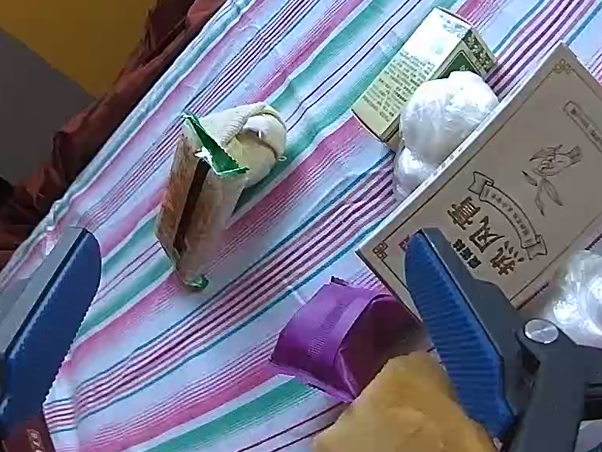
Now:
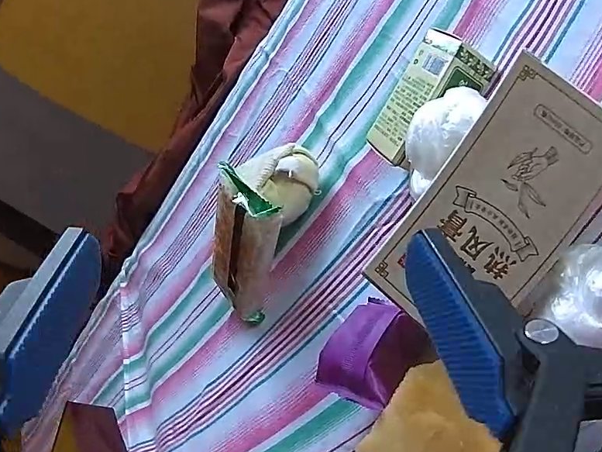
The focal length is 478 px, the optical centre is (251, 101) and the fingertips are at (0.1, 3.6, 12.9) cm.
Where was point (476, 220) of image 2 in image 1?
[490, 210]
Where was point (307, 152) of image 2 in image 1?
[277, 114]
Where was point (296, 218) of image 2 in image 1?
[256, 182]
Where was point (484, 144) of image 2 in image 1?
[509, 132]
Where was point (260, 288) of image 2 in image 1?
[210, 251]
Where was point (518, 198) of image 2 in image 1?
[536, 193]
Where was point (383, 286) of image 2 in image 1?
[380, 270]
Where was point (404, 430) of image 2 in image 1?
[378, 424]
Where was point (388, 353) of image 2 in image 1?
[360, 341]
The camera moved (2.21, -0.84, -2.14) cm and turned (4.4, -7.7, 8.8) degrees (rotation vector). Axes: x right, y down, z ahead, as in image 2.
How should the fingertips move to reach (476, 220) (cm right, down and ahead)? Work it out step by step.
Same point in image 1: (490, 210)
Lens distortion: large, but it has little effect on this depth
Corrected for the turn = (490, 210) rotated by (-4.4, 7.7, -8.8) degrees = (601, 213)
Shift in x = 601 - 476 = 125 px
Pixels from centre = 601 - 251 = 350 px
Depth = (focal length * move right - pixels from centre * move ahead) / shift = (478 * 2.21 - 350 * (-2.14)) / 125 = (1056.38 - (-749)) / 125 = 1805.38 / 125 = 14.4 cm
Right of the camera ~ 7.5 cm
Down from the camera ~ 4.0 cm
Offset = (right, down, depth) - fingertips = (7.5, 4.0, 14.4) - (0.1, 3.6, 12.9) = (7.4, 0.4, 1.5) cm
Between the fingers? no
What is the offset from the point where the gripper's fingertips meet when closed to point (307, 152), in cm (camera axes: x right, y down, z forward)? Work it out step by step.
Same point in image 1: (277, 114)
Lens distortion: small
Corrected for the turn = (277, 114) rotated by (-4.4, 7.7, -8.8) degrees = (347, 142)
Shift in x = 347 - 307 = 40 px
Pixels from centre = 347 - 251 = 96 px
Depth = (focal length * move right - pixels from centre * move ahead) / shift = (478 * 2.21 - 96 * (-2.14)) / 40 = (1056.38 - (-205.44)) / 40 = 1261.82 / 40 = 31.5 cm
Right of the camera = (x - centre x) * depth / focal length = (307 - 251) * 31.5 / 478 = 3.7 cm
Down from the camera = (y - centre y) * depth / focal length = (152 - 101) * 31.5 / 478 = 3.4 cm
Offset = (right, down, depth) - fingertips = (3.7, 3.4, 31.5) - (0.1, 3.6, 12.9) = (3.6, -0.2, 18.6) cm
Between the fingers? no
